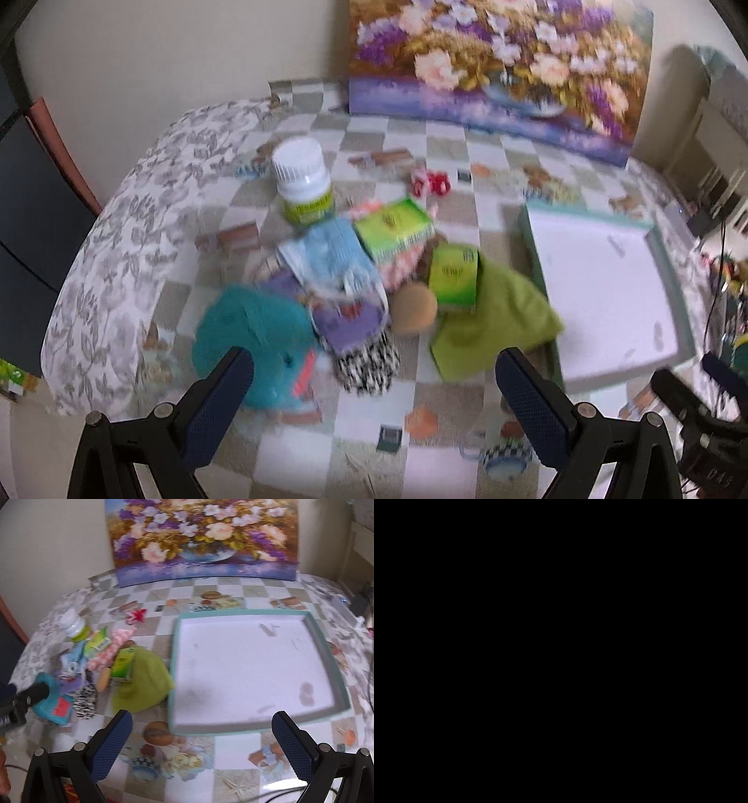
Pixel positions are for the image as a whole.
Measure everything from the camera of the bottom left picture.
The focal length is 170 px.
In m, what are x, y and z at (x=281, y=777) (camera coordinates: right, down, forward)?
(0.130, 0.178, 0.158)

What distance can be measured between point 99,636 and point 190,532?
0.377m

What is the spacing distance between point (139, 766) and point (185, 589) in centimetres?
43.3

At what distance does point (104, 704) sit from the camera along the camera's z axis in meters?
0.281

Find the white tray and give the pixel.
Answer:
(253, 661)

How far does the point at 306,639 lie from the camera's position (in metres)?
0.287

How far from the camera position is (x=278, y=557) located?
0.389 m

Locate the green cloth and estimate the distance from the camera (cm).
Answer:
(143, 685), 27.3 cm

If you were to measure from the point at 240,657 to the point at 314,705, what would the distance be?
159 mm

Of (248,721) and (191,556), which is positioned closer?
(248,721)

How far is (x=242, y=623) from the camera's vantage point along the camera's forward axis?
0.337 meters

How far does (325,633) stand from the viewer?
29.0 cm

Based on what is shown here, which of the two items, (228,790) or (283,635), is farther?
(283,635)

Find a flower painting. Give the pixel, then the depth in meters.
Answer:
(203, 529), 0.389 meters

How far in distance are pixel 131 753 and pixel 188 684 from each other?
0.492ft

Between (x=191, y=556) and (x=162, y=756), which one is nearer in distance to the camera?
(x=162, y=756)

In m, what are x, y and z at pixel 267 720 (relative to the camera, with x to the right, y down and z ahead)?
(0.120, 0.103, 0.215)

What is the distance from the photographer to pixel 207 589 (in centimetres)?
43.6

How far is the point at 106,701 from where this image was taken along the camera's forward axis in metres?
0.283

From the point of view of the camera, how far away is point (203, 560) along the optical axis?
0.449m
